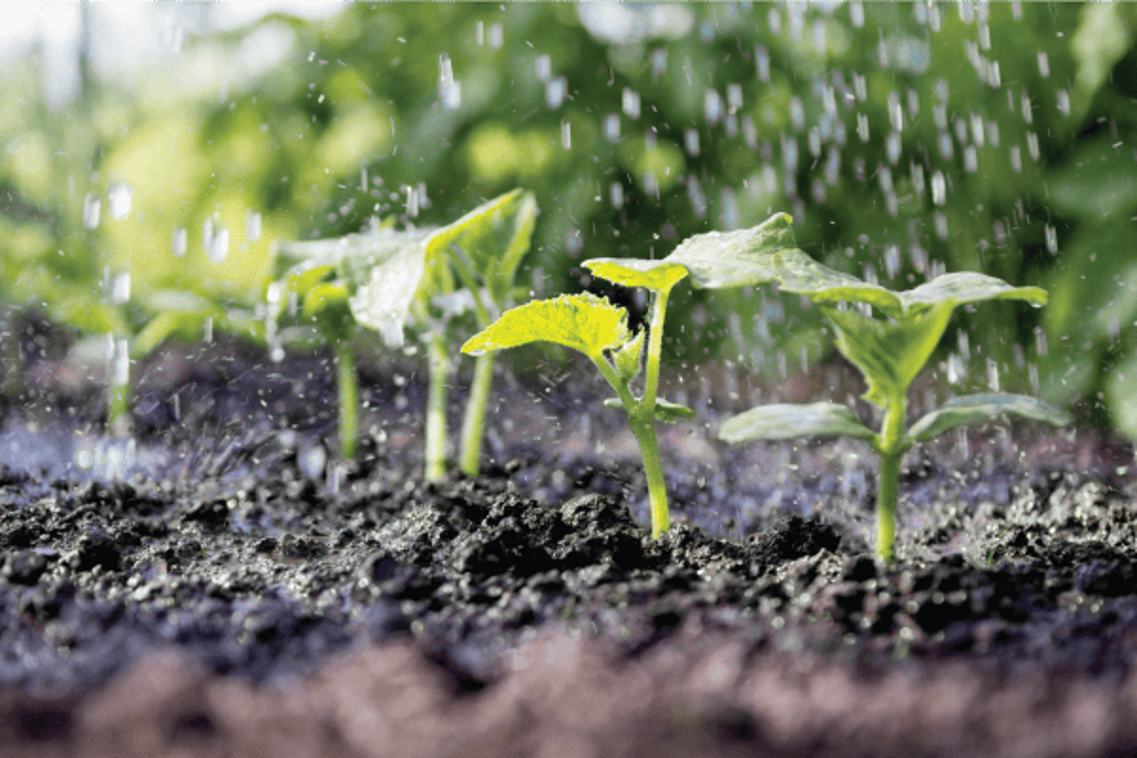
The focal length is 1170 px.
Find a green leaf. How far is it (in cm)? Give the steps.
Position in the image: (558, 326)
Endpoints: (463, 345), (626, 321)
Size in the image = sqrt((626 - 463)^2 + (345 - 321)^2) = 165 px
Physical size ≈ 4.5 cm
Distance = focal length * physical size / size in the image = 1170 * 4.5 / 165 = 31.9 cm
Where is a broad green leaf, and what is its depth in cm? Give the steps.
Position in the image: (984, 414)
Endpoints: (912, 425), (1067, 414)
Size in the image = sqrt((1067 - 912)^2 + (425 - 414)^2) = 155 px
Physical size ≈ 3.9 cm
Distance = focal length * physical size / size in the image = 1170 * 3.9 / 155 = 29.4 cm
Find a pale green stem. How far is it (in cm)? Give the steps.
Position in the image: (645, 444)
Endpoints: (603, 357), (669, 527)
Size in the image = sqrt((669 - 603)^2 + (527 - 357)^2) = 182 px
Physical size ≈ 5.3 cm
Distance = focal length * physical size / size in the image = 1170 * 5.3 / 182 = 34.1 cm
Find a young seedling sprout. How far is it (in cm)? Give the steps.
Position in the image: (863, 347)
Endpoints: (688, 241), (1064, 423)
Size in the image = sqrt((1064 - 688)^2 + (423 - 241)^2) = 418 px
Physical size ≈ 10.7 cm
Distance = focal length * physical size / size in the image = 1170 * 10.7 / 418 = 29.9 cm
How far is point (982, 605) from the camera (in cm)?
26.3
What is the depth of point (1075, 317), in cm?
51.0
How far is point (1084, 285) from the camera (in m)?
0.503
